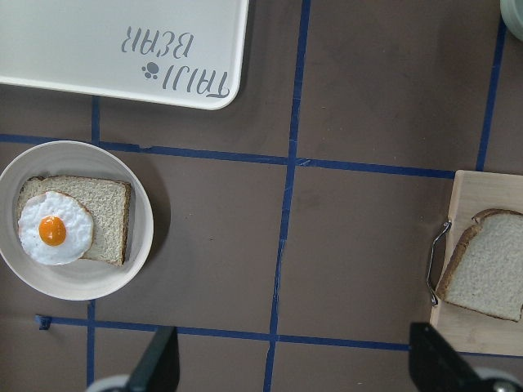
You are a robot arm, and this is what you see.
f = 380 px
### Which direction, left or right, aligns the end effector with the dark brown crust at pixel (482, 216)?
right

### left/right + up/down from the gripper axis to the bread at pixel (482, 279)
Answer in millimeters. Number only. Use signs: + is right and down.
261, 81

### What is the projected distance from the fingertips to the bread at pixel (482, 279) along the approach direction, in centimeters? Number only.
30.8

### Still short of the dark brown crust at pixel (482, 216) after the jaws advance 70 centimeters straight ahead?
No

